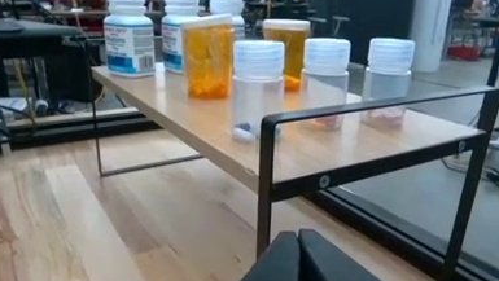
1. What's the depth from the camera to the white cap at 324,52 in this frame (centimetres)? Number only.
29.2
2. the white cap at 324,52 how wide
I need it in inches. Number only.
1.3
